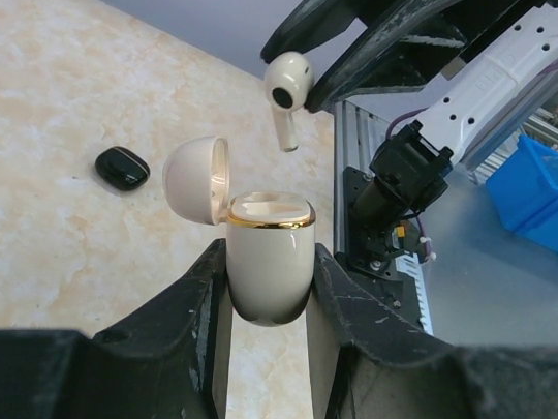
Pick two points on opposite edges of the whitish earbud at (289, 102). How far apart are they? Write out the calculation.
Physical span ≈ 3.1 cm
Opposite edges: (289, 52), (289, 151)
Span in pixels = 151 − 52 = 99 px
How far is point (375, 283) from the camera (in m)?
0.540
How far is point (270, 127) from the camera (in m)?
0.679
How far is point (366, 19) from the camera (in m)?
0.175
